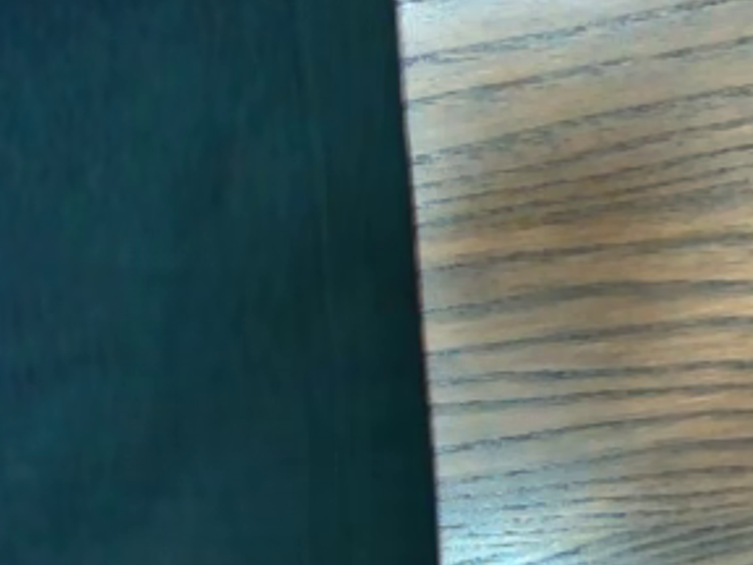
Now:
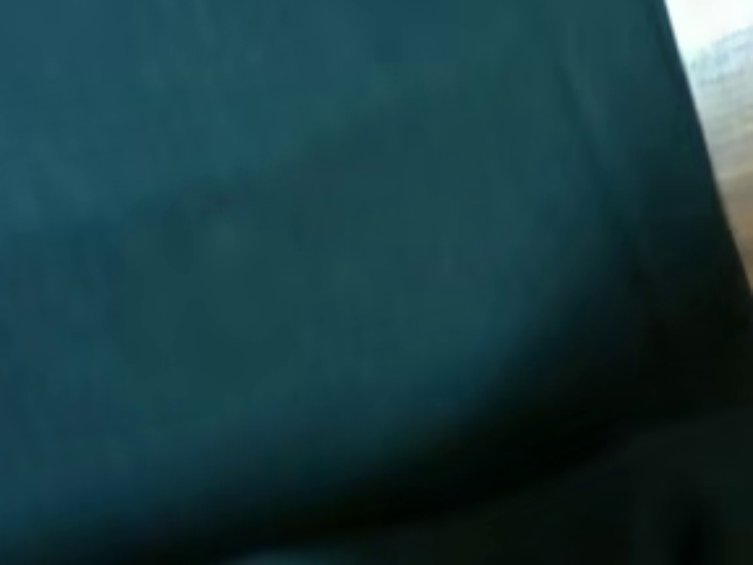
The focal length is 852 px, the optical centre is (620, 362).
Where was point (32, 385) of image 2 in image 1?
[206, 266]
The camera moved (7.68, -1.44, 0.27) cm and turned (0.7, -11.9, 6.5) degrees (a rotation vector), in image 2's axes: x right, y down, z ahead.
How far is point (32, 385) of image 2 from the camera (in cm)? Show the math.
Match in image 1: (206, 266)
Lens distortion: small
Without the rotation = (206, 266) rotated by (-0.7, 11.9, -6.5) degrees = (400, 318)
Shift in x = 400 - 32 = 368 px
Pixels from centre = 400 - 620 = -220 px
Depth = (focal length * move right - pixels from centre * move ahead) / shift = (852 * 7.68 - (-220) * 0.27) / 368 = (6543.36 - (-59.4)) / 368 = 6602.76 / 368 = 17.9 cm
